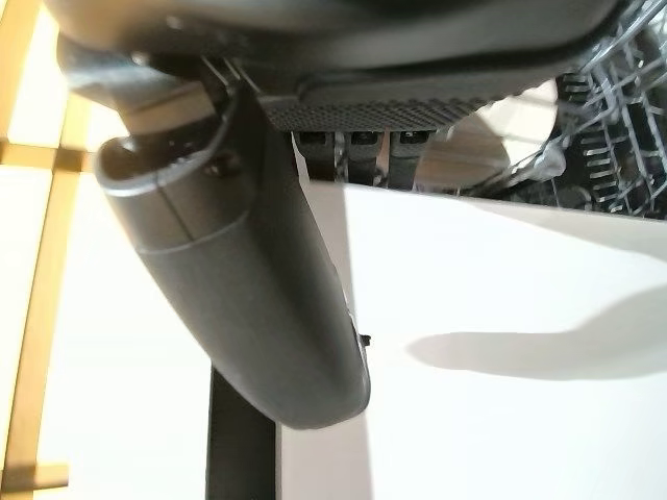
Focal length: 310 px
Operator: How far back from the lens is point (268,375)? Roughly is fine.
Robot: 7 cm.
Operator: How distant is point (268,375) from point (645,480)? Roughly is fine.
Robot: 19 cm.
Operator: depth from camera for point (586,332)
Roughly is fine.
Robot: 15 cm.
Operator: Checking: how far is point (645,480) from my camera right now? Roughly is fine.
Robot: 14 cm.
Operator: How far from the camera would you say point (298,116) is? Roughly is fine.
Robot: 7 cm.
